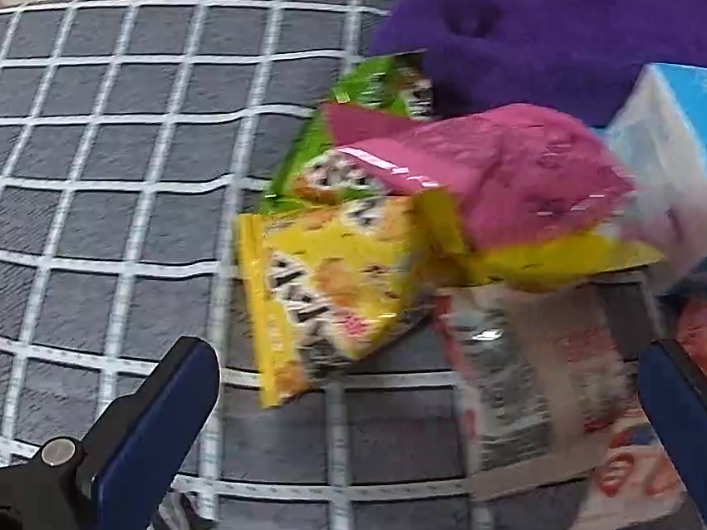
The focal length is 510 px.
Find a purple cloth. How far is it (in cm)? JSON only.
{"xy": [542, 4], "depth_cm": 30.4}
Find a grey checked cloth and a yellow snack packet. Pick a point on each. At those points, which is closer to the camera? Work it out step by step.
Grey checked cloth: at (103, 139), depth ~ 20.4 cm
Yellow snack packet: at (334, 282), depth ~ 14.8 cm
Comparison: 14.8 < 20.4
Answer: yellow snack packet
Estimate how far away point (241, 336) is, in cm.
16.4
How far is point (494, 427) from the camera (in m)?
0.143
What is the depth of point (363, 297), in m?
0.144
